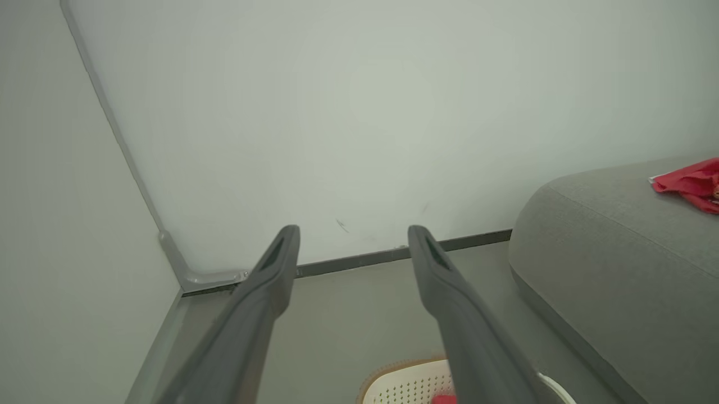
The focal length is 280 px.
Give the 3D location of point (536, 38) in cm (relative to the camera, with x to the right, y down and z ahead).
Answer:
(45.4, -45.2, 67.6)

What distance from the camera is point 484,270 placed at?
2.842 ft

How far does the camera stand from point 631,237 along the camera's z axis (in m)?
0.426

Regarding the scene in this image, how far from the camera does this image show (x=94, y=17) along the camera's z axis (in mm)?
534

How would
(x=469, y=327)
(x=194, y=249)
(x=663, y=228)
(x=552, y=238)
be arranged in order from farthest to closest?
1. (x=194, y=249)
2. (x=552, y=238)
3. (x=663, y=228)
4. (x=469, y=327)

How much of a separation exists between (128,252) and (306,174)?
0.453 m

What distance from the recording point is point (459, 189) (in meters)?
0.859

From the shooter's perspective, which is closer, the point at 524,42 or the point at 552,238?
the point at 552,238

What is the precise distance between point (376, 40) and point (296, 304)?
0.730 meters

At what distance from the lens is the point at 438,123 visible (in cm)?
75.3

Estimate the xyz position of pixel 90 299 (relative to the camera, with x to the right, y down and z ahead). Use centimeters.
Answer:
(-48.9, 15.6, 47.3)

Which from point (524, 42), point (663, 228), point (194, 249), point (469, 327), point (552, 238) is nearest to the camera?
point (469, 327)

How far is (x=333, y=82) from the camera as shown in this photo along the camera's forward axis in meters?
0.666

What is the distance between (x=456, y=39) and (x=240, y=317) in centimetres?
79.2

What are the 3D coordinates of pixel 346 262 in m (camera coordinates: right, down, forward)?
(-0.042, 0.161, 0.908)

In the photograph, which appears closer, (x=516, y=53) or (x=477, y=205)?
(x=516, y=53)

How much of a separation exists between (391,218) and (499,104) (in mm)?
445

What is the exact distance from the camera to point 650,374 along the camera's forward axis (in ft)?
1.269

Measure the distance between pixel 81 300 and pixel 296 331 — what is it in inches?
17.50

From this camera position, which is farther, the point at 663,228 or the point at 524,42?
the point at 524,42

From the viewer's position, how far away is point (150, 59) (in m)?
0.587

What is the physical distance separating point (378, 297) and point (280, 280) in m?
0.757

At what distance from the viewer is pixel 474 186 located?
0.862 meters
